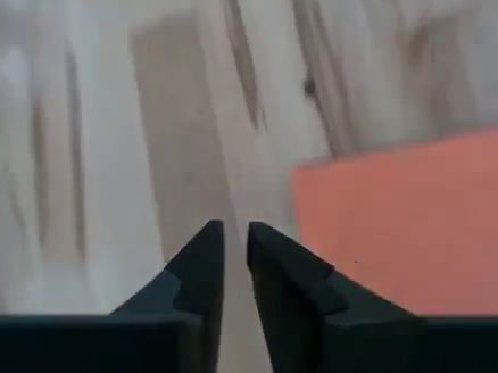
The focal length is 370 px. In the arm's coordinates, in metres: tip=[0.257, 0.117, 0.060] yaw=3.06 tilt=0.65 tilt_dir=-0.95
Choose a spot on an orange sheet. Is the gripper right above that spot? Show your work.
Orange sheet: at (437, 222)
Where the gripper would land: (299, 233)
Offset right in the image ≈ 0.057 m
Offset up in the image ≈ 0.006 m
Image right, in the arm's axes = (cos(yaw), sin(yaw)) = (cos(3.06), sin(3.06)) = (-0.997, 0.082)
Image up, in the arm's axes = (-sin(yaw), cos(yaw)) = (-0.082, -0.997)
Move = offset right × image right + offset up × image up = 0.057 × (-0.997, 0.082) + 0.006 × (-0.082, -0.997) = (-0.057, -0.001) m
New position = tip + move = (0.257, 0.117) + (-0.057, -0.001) = (0.200, 0.116) m
Length of the move = √((-0.057)² + (-0.001)²) = 0.057 m
Lined up (within 0.02 m)? 0.057 ≥ 0.02, so no
